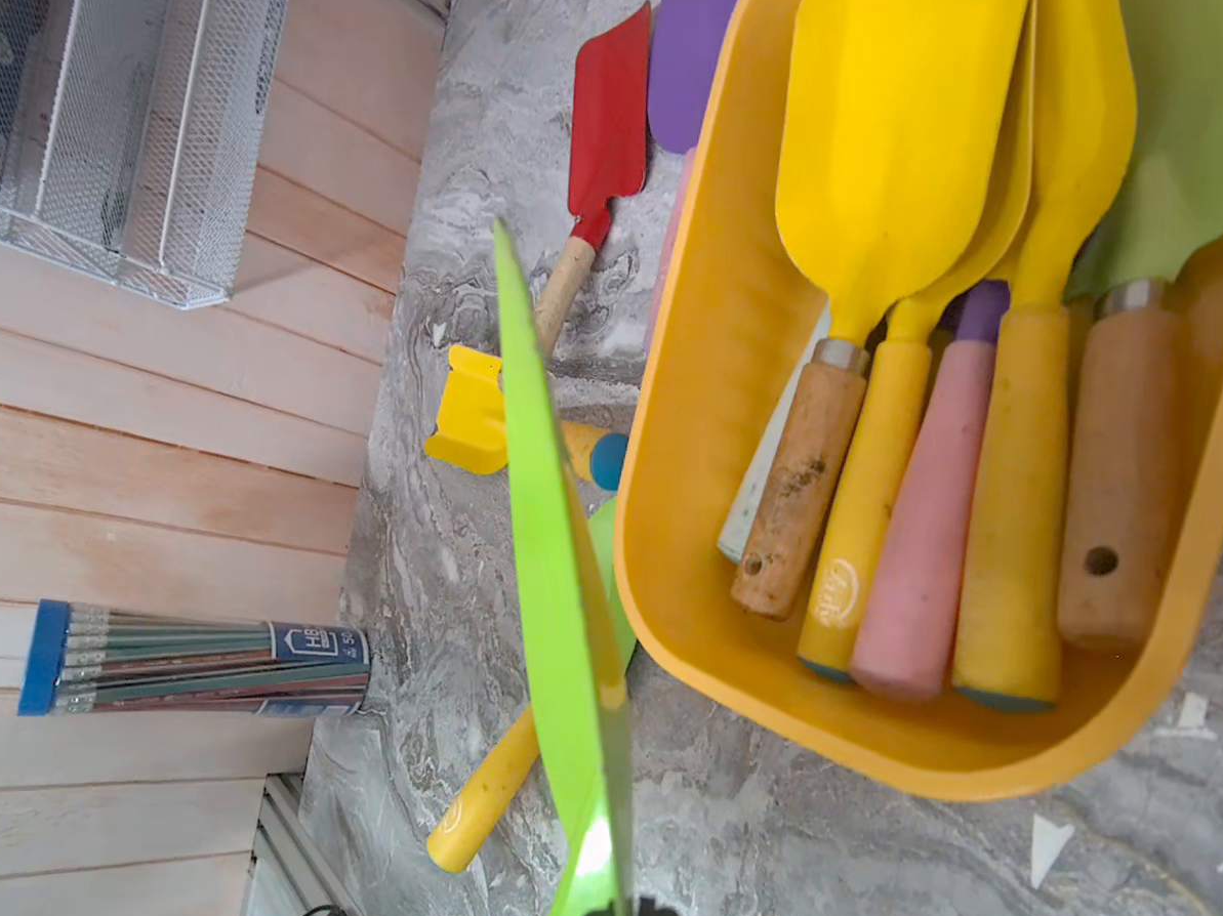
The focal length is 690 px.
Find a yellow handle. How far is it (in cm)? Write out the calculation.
Location: (1006, 631)
Endpoints: (1003, 709), (1031, 306)
Span in the image = √((1031 - 1003)² + (709 - 306)²) = 404 px
Actual span ≈ 10.1 cm
Distance = focal length × actual span / span in the image = 690 × 10.1 / 404 = 17.2 cm
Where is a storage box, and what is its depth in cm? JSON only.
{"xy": [739, 311], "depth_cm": 25.5}
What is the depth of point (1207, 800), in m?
0.169
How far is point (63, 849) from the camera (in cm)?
57.2
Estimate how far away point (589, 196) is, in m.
0.390
